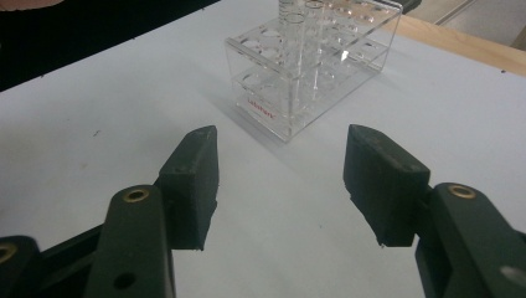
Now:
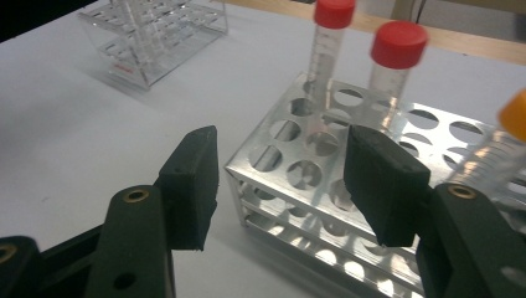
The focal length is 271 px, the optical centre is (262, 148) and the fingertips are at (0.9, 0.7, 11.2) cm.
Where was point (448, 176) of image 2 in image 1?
out of view
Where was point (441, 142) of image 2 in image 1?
out of view
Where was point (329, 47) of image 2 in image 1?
out of view
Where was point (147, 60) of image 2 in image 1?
[298, 108]
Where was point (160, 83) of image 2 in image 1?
[302, 134]
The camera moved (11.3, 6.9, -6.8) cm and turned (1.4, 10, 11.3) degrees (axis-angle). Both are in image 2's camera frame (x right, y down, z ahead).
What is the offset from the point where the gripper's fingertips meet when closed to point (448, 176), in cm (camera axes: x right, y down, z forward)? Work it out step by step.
Match in image 1: out of view, so can't triangulate
Estimated depth ≈ 11.3 cm
Right of the camera = (x − centre x) × depth ÷ focal length = (448 − 262) × 11.3 ÷ 271 = 7.8 cm
Down from the camera = (y − centre y) × depth ÷ focal length = (176 − 148) × 11.3 ÷ 271 = 1.2 cm
From the fingertips = (right, down, depth) − fingertips = (7.8, 1.2, 11.3) − (0.9, 0.7, 11.2) = (6.9, 0.5, 0.1) cm
If I closed now, would that point be between the fingertips? no
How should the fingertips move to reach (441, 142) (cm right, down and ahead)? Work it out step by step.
Match in image 1: out of view, so can't triangulate
Estimated depth ≈ 15.0 cm
Right of the camera = (x − centre x) × depth ÷ focal length = (441 − 262) × 15.0 ÷ 271 = 9.9 cm
Down from the camera = (y − centre y) × depth ÷ focal length = (142 − 148) × 15.0 ÷ 271 = -0.3 cm
From the fingertips = (right, down, depth) − fingertips = (9.9, -0.3, 15.0) − (0.9, 0.7, 11.2) = (9.0, -1.0, 3.8) cm
If I closed now, would that point be between the fingertips? no
